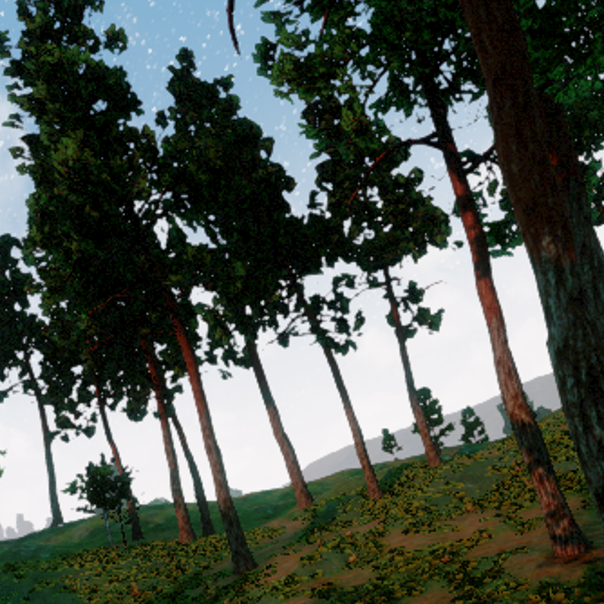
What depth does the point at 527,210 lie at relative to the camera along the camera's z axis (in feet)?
20.2

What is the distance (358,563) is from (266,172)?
2439 cm

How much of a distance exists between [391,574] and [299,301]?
20456 mm

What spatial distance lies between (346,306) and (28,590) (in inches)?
878

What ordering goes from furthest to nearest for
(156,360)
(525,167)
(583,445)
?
(156,360) → (525,167) → (583,445)

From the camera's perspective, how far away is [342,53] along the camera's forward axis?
15605 mm

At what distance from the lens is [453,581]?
51.9 feet

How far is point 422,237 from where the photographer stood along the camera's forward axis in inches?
1340

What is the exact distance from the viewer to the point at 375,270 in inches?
1432

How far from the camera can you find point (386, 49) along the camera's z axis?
1461 cm

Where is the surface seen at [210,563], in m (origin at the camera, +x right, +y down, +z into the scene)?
(-4.94, 14.05, 28.96)

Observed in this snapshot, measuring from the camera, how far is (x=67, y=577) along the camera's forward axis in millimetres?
27664

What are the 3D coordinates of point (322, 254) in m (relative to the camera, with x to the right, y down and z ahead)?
(1.09, -2.43, 33.65)

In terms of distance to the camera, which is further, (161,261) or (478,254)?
(161,261)

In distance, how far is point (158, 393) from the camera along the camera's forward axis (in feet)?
122

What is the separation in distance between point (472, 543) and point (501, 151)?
15.7 m

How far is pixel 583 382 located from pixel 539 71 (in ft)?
15.2

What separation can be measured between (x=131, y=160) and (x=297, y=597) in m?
19.3

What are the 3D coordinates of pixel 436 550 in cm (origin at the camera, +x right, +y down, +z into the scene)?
(455, 839, 1850)

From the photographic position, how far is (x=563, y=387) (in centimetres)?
569

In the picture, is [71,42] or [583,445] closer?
[583,445]

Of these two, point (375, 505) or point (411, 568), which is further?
point (375, 505)

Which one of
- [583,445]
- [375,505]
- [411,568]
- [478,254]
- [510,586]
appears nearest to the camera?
[583,445]
